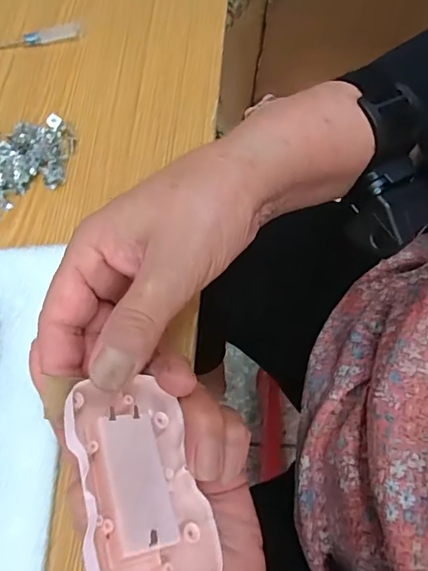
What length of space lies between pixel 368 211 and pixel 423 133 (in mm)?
56

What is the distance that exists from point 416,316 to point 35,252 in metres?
0.251

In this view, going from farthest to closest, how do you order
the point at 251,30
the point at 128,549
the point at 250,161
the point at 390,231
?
the point at 251,30
the point at 390,231
the point at 250,161
the point at 128,549

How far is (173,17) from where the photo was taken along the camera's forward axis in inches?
15.94

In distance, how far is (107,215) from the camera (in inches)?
8.45

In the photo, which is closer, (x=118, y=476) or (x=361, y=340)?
(x=118, y=476)

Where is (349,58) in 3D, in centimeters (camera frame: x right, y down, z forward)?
(30.8, -51.9, 109.6)

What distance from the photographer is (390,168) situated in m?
0.276

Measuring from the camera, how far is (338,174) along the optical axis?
263 mm

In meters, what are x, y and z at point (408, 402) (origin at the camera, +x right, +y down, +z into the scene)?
(0.110, 0.066, 0.286)

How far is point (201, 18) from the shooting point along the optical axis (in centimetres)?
40.6

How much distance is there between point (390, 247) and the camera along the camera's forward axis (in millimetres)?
268

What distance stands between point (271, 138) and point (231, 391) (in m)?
0.887

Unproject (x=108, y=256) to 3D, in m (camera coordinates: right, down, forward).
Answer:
(-0.047, -0.013, 0.213)

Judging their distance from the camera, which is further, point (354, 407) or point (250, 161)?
point (354, 407)

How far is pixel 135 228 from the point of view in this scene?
21.1cm

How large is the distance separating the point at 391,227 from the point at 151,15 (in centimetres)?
28.8

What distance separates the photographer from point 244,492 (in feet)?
0.822

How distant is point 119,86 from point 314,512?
36.0 centimetres

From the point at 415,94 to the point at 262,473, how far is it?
2.897 ft

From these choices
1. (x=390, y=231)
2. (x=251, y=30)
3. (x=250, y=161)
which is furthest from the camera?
(x=251, y=30)

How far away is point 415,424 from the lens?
0.283 metres

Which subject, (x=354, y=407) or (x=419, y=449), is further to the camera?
(x=354, y=407)
